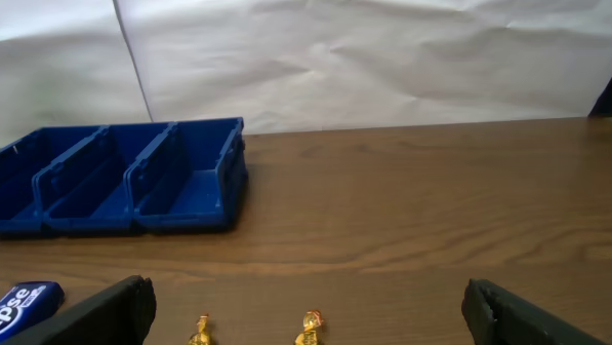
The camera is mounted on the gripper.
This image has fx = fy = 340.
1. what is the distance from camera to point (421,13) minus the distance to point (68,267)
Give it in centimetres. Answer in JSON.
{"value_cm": 16.2}
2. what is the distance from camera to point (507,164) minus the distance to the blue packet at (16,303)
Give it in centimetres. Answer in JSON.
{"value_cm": 19.4}
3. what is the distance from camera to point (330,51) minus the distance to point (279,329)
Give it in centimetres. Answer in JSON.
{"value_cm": 27.7}
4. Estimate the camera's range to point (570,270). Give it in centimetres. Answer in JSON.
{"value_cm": 30.5}
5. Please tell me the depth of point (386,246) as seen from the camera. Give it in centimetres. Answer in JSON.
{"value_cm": 34.8}
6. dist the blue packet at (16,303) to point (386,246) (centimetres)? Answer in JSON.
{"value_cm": 33.6}
